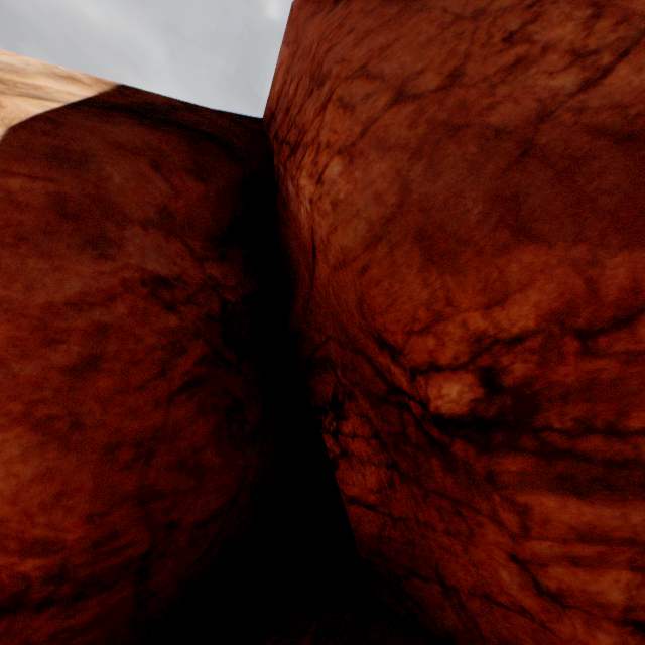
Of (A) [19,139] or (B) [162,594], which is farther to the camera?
(B) [162,594]

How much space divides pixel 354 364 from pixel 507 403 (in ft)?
7.38

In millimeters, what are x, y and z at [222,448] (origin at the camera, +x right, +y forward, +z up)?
(-1444, 4645, -1822)

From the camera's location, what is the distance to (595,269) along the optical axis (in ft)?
8.31

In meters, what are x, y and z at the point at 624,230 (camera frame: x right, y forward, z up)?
(2.33, 2.49, 0.71)

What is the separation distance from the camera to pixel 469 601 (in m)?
3.94

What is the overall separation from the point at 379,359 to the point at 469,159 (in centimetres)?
242

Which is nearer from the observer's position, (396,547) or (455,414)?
(455,414)

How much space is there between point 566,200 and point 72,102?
19.1 ft

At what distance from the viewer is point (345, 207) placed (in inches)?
151

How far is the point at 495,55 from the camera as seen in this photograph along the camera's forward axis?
136 inches

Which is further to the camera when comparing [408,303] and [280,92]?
[280,92]

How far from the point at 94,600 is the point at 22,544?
1.07m

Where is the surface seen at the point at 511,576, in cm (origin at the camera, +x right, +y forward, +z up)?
(194, 331, -262)

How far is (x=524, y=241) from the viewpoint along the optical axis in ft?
9.23

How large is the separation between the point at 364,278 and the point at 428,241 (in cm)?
82

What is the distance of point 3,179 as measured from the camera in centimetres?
348

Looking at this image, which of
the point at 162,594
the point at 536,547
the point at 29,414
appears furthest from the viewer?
the point at 162,594

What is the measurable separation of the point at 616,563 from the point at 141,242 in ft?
17.8

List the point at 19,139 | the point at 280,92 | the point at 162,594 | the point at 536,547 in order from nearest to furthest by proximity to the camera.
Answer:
1. the point at 536,547
2. the point at 19,139
3. the point at 162,594
4. the point at 280,92

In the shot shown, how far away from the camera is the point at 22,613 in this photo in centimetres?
328

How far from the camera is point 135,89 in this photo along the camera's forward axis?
207 inches

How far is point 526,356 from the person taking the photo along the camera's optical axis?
2736 mm
